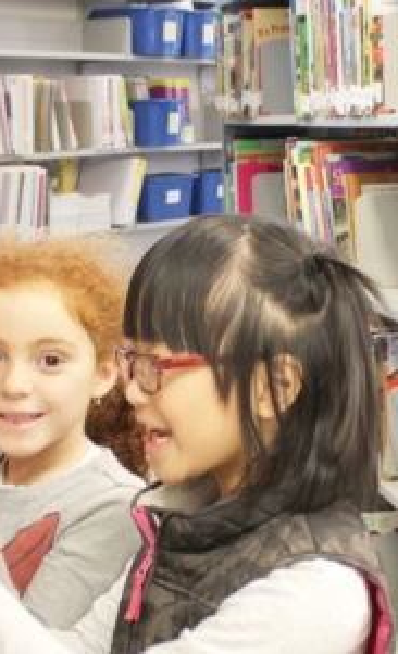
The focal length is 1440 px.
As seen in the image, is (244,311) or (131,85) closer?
(244,311)

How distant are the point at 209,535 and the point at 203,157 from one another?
683cm

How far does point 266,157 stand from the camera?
4.74 metres

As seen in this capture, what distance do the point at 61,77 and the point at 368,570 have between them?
5.89 m

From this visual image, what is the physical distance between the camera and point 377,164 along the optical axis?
3.68 meters

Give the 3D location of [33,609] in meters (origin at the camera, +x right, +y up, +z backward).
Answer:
(-0.17, -0.29, -1.44)

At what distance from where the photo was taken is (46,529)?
58.6 inches

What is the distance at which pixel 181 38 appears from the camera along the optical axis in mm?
7436

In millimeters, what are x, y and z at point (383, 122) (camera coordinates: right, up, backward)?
(406, 448, -3214)

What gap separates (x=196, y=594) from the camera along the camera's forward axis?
1270mm

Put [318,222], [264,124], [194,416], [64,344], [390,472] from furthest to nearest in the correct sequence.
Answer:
1. [264,124]
2. [318,222]
3. [390,472]
4. [64,344]
5. [194,416]

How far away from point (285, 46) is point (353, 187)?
1160 mm

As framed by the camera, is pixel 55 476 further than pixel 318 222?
No

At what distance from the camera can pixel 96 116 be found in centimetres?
670

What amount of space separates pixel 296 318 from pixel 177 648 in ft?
0.99

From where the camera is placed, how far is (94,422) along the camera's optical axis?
5.75 feet

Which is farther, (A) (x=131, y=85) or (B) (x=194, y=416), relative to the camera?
(A) (x=131, y=85)

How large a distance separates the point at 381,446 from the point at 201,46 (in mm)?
6418

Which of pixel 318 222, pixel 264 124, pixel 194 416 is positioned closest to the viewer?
pixel 194 416

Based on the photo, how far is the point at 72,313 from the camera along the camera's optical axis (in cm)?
149

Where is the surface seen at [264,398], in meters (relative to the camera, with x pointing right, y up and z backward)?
(0.06, -0.06, -1.24)

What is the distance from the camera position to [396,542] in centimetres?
340

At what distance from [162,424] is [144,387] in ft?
0.12
